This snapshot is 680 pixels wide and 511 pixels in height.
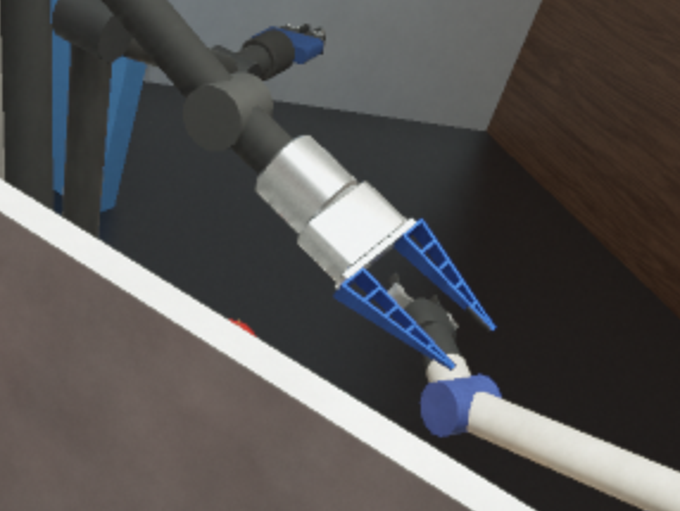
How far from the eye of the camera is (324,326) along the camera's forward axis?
2.933m

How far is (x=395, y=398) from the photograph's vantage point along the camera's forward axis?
273.7 cm

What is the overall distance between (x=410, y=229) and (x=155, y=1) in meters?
0.303

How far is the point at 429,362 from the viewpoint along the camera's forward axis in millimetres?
1297

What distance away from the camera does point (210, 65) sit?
0.908m

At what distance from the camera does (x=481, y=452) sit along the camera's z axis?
2.646 meters

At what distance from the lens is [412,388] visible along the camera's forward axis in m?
2.802

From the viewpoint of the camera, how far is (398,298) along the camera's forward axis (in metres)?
1.380

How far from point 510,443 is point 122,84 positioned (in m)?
1.999

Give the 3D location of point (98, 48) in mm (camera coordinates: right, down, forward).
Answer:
(-250, -213, 1046)

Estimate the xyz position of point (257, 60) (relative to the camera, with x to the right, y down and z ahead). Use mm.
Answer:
(-115, -272, 1416)

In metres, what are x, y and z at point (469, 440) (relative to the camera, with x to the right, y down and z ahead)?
(0.348, 0.498, 2.675)

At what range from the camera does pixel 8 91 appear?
3.115 feet

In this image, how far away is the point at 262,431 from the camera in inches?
16.03
